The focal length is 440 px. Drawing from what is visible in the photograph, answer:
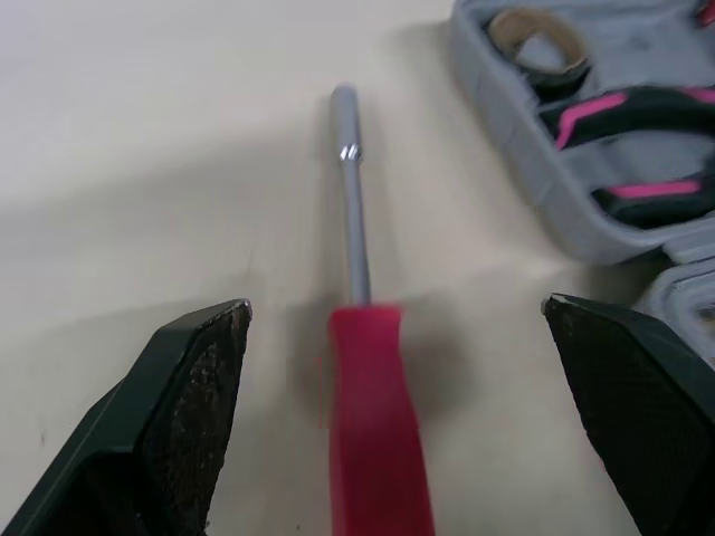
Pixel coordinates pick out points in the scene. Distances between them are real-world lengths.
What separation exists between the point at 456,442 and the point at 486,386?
0.016 m

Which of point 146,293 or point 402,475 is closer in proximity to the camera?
point 402,475

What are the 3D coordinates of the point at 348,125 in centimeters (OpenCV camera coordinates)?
(-0.5, -4.8, 14.7)

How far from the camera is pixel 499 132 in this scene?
0.493ft

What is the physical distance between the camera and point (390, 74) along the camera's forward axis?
0.539 ft

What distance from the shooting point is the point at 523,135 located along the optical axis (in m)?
0.140

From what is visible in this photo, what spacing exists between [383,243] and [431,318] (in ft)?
0.085

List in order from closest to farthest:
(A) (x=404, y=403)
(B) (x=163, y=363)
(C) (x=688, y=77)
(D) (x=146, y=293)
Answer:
1. (B) (x=163, y=363)
2. (A) (x=404, y=403)
3. (D) (x=146, y=293)
4. (C) (x=688, y=77)

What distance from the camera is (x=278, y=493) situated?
91 mm

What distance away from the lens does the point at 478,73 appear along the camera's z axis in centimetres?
15.6

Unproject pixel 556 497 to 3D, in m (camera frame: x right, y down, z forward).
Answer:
(0.043, 0.051, 0.098)

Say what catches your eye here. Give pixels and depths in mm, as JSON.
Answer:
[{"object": "screwdriver", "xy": [374, 446], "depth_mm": 88}]

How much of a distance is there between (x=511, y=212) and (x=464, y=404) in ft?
0.205

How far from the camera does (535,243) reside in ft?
0.438

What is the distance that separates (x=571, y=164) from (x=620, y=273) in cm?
3.6

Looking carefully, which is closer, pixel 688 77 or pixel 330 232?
pixel 330 232

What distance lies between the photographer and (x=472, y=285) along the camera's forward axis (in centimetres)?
12.5

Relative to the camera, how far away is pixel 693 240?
0.390 ft
